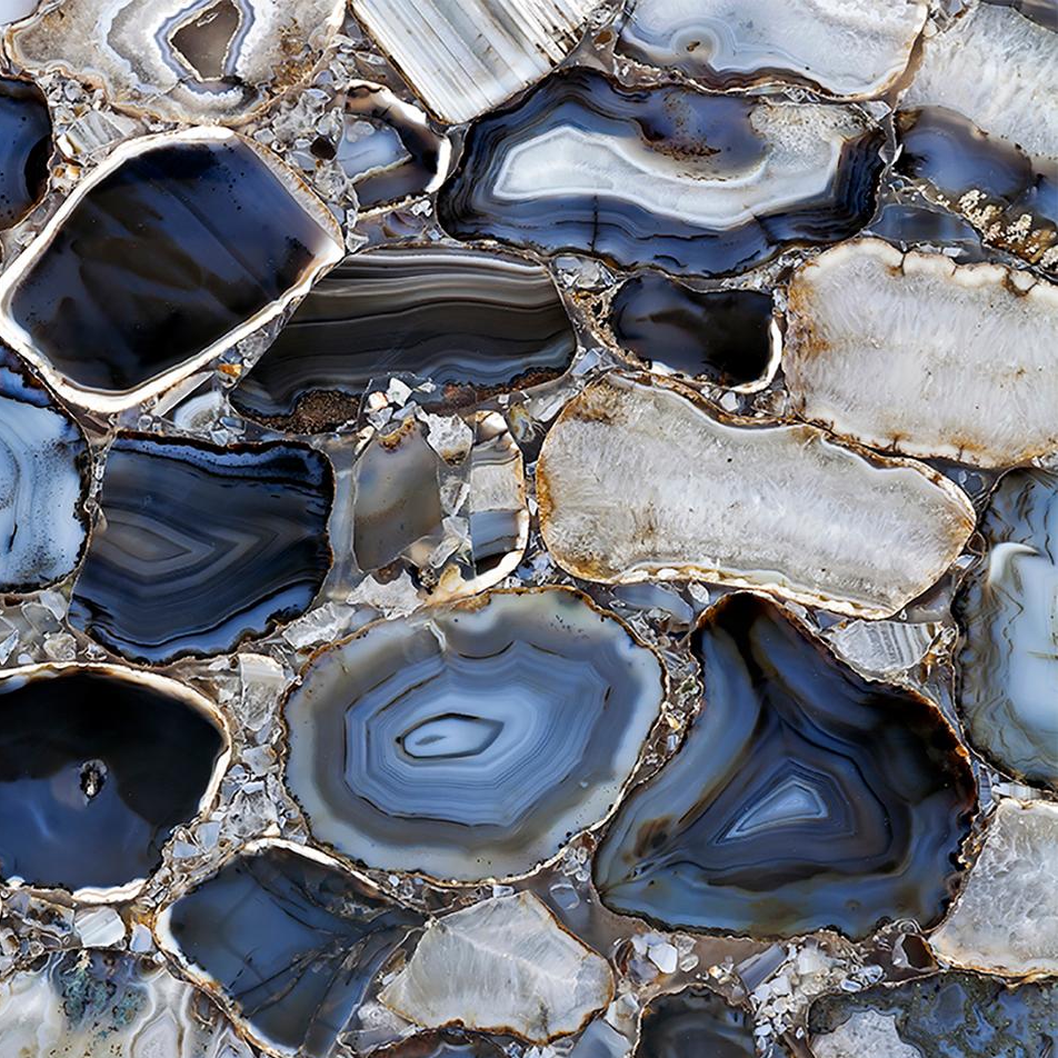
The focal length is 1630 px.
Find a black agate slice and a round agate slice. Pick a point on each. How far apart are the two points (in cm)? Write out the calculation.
Black agate slice: pixel (792, 796), depth ≈ 30.0 cm
Round agate slice: pixel (469, 735), depth ≈ 29.9 cm
Gap across the image ≈ 6.1 cm
Depth gap = 30.0 − 29.9 = 0.1 cm
Straight-line distance = √(gap across the image² + depth gap²) = √(6.1² + 0.1²) = 6.1 cm
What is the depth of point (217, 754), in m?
0.30
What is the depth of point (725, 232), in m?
0.30
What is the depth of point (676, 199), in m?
0.30
